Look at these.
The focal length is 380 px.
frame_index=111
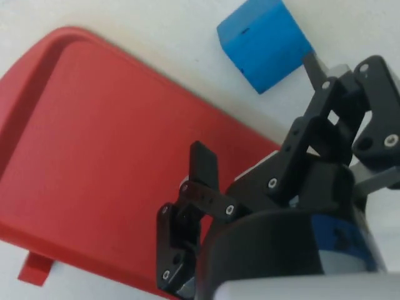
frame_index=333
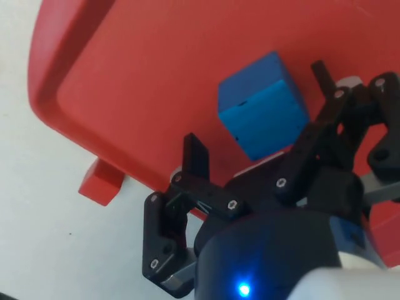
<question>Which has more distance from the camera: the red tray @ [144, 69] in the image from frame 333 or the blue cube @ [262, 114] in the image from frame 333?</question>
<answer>The red tray</answer>
